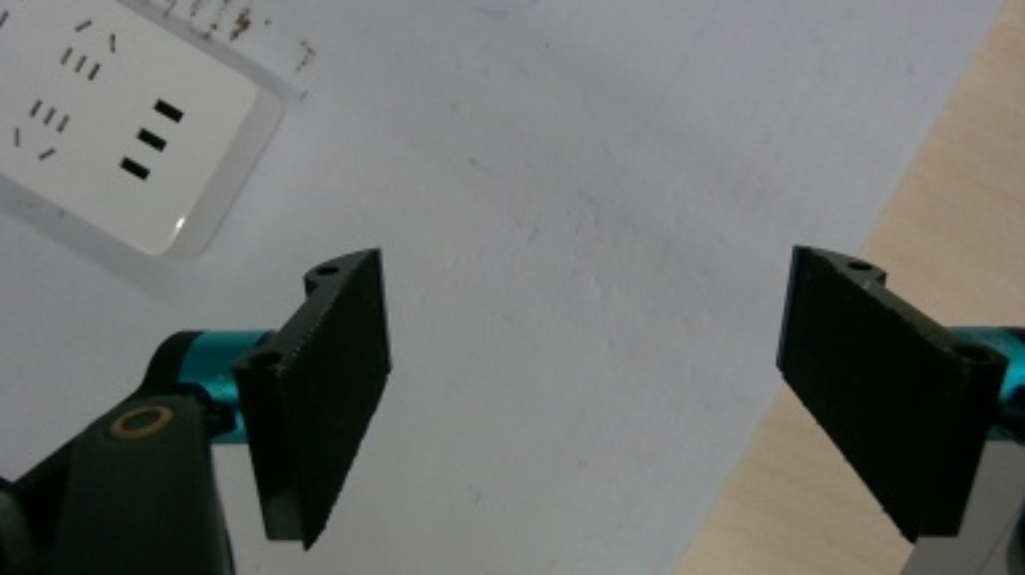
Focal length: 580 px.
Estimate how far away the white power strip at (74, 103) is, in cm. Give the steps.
True size ≈ 8.4 cm
Endpoints: (27, 185), (129, 9)
Apparent size = √((129 - 27)² + (185 - 9)²) = 203 px
Depth = focal length · true size / apparent size = 580 · 8.4 / 203 = 24.0 cm
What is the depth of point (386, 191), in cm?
27.2
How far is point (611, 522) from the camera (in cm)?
27.7
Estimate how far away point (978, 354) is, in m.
0.07
